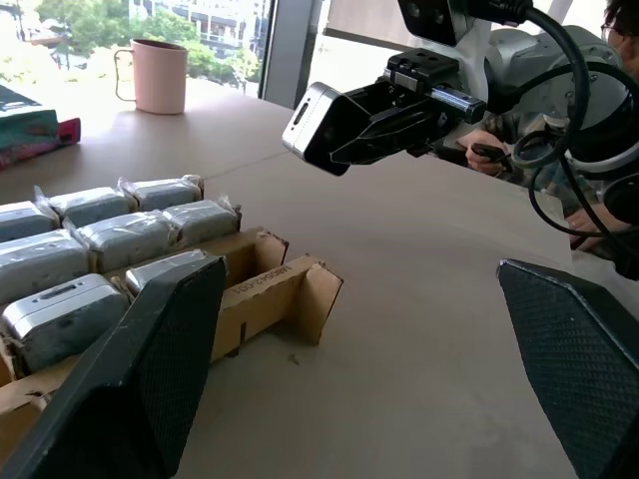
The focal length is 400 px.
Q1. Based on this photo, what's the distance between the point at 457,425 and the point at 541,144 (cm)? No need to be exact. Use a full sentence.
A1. The distance of the point at 457,425 from the point at 541,144 is about 25 centimetres.

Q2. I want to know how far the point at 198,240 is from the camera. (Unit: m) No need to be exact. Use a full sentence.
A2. The point at 198,240 is at a depth of 0.25 metres.

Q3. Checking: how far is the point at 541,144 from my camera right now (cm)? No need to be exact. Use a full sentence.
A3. The z-distance from the camera to the point at 541,144 is 33 centimetres.

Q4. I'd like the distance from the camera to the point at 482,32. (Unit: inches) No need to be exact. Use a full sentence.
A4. The depth of the point at 482,32 is 10 inches.

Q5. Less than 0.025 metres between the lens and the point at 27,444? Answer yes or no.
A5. no

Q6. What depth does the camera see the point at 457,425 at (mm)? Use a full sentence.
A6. The distance between the lens and the point at 457,425 is 205 millimetres.

